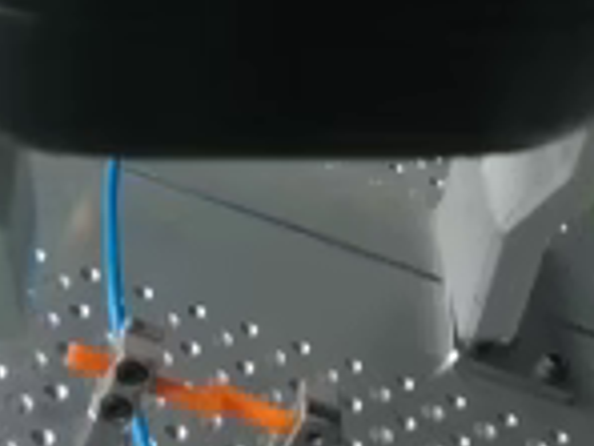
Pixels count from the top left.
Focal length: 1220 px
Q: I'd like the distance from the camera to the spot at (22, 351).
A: The spot at (22, 351) sits about 0.379 metres away.
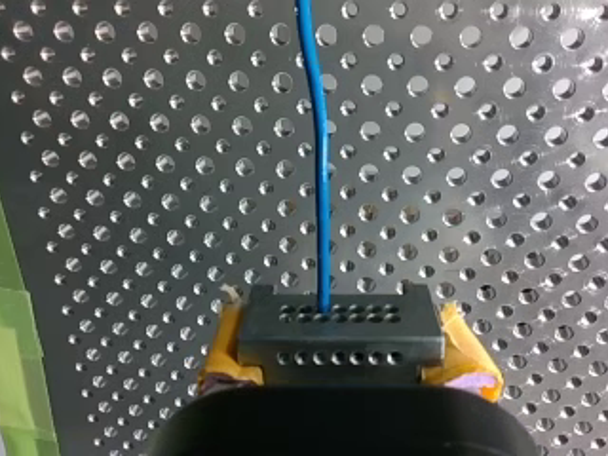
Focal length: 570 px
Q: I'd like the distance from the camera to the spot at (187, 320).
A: The spot at (187, 320) sits about 0.322 metres away.
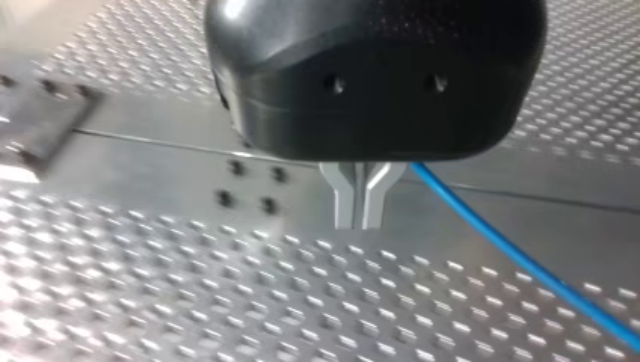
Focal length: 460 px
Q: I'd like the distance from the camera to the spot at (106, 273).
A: The spot at (106, 273) sits about 0.262 metres away.
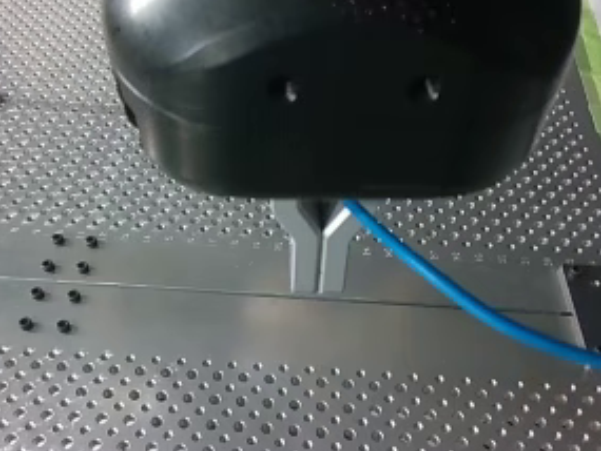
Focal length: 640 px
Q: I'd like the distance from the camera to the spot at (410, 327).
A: The spot at (410, 327) sits about 0.527 metres away.
